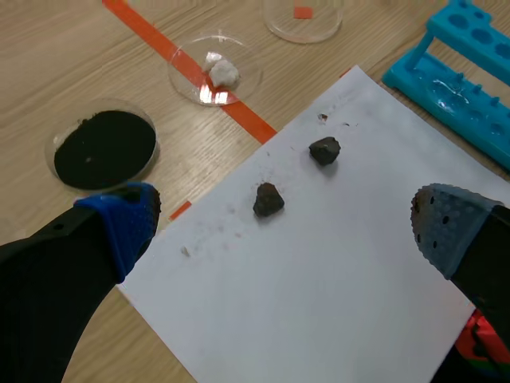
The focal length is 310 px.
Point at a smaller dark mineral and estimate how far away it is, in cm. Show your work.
Pixel: (324, 151)
Endpoints: (313, 157), (339, 144)
Apparent size = √((339 - 313)² + (157 - 144)²) = 29 px
Actual size ≈ 2.4 cm
Depth = focal length × actual size / apparent size = 310 × 2.4 / 29 = 25.7 cm
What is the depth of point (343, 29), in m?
0.345
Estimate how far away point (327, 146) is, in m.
0.261
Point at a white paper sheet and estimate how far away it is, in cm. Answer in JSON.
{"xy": [323, 291], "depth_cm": 23.1}
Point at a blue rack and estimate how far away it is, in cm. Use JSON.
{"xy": [457, 101], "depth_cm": 29.9}
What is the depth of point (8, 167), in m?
0.252
